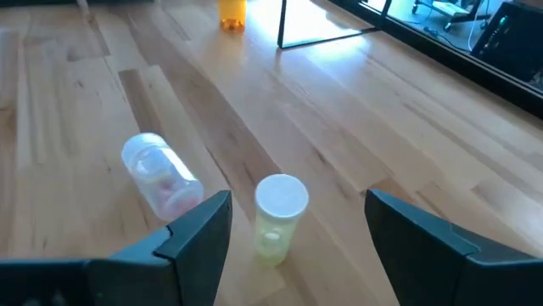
Q1. If a robot asked for the item further right, in the camera's view, chose wrongly, which did it take, the yellow-green bottle near column 278, row 216 or the pink-tinted bottle near column 161, row 177?
A1. the pink-tinted bottle

Q2. From the camera's view, which side of the yellow-green bottle near column 278, row 216 should I push, left or right, to slide it toward the pink-tinted bottle near column 161, row 177?
A2. right

